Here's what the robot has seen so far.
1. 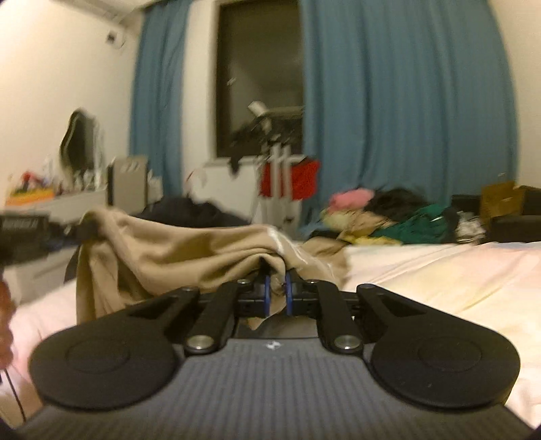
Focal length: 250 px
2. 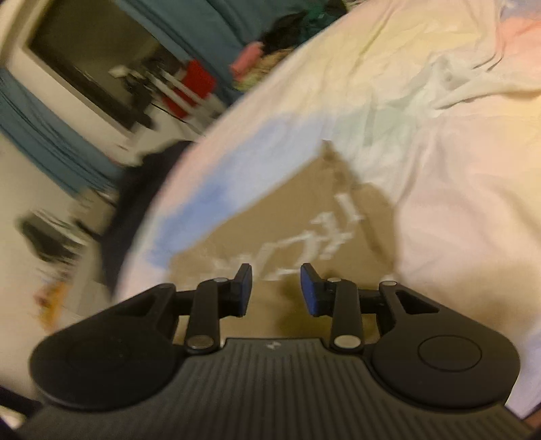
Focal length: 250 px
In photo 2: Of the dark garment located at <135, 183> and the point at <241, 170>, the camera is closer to the point at <241, 170>.
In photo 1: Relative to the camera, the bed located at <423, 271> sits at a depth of 1.4 ft.
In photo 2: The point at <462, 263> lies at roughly 0.4 ft from the camera.
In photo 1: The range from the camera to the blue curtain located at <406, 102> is 4.4 ft.
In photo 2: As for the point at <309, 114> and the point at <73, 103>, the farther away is the point at <73, 103>.
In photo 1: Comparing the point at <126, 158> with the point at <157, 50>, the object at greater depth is the point at <157, 50>.
